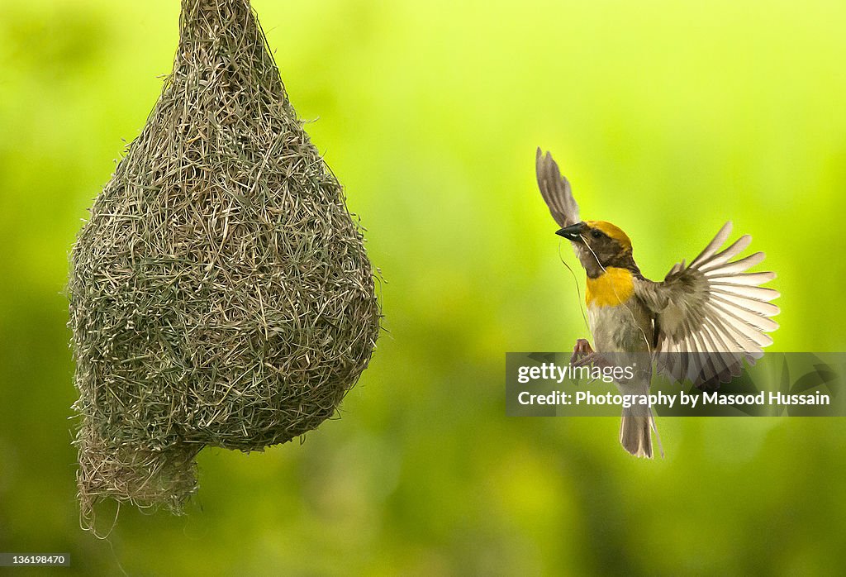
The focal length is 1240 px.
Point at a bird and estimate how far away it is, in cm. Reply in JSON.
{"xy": [663, 311], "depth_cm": 57.0}
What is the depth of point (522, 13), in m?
0.62
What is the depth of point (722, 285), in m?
0.56
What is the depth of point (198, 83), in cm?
49.7
